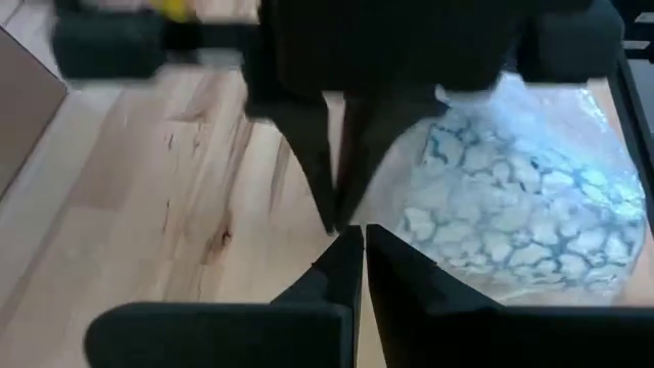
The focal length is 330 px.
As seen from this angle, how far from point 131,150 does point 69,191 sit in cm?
5.3

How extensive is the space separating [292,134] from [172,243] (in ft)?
0.489

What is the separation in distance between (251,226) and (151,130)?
4.86 inches

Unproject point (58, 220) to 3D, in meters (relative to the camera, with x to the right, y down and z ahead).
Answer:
(-0.200, 0.024, 0.241)

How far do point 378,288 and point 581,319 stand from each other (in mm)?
53

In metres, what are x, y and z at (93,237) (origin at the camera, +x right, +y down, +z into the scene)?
(-0.170, 0.036, 0.235)

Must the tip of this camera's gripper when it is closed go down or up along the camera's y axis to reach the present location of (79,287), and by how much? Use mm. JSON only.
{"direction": "down", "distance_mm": 48}

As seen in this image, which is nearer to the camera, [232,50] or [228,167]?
[232,50]

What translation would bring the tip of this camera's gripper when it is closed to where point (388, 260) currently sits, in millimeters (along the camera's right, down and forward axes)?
(4, -2, -30)

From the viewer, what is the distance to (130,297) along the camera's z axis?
21.8 centimetres

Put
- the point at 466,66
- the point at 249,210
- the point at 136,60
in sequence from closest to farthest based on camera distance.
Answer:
the point at 466,66 < the point at 136,60 < the point at 249,210

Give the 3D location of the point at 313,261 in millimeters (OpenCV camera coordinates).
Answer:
(-11, 50, 225)

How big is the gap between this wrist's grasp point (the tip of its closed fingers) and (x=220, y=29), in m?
0.090

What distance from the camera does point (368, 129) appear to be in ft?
0.447

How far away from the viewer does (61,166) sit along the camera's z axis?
0.857 ft

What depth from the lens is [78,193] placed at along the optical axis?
25.0 cm

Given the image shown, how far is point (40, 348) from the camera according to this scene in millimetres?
206

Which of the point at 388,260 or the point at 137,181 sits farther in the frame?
the point at 137,181

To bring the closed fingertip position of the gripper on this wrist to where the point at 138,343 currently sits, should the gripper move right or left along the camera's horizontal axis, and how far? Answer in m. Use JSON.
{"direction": "left", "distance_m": 0.031}

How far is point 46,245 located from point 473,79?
290 millimetres

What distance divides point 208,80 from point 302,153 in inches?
7.62

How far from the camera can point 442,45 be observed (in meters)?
0.072

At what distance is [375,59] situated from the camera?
2.88 inches

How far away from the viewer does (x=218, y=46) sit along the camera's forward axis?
116 millimetres

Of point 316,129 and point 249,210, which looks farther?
point 249,210

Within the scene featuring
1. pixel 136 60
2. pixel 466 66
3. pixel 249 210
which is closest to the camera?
pixel 466 66

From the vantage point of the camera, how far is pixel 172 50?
110 millimetres
